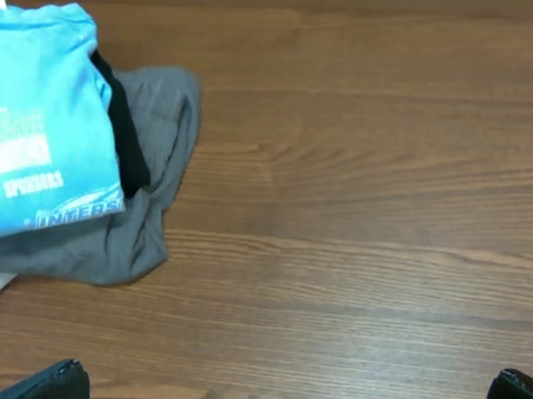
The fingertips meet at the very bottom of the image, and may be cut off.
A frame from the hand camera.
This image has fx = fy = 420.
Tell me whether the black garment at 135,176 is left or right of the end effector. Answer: Easy: left.
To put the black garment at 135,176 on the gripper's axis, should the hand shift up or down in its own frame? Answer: Go down.
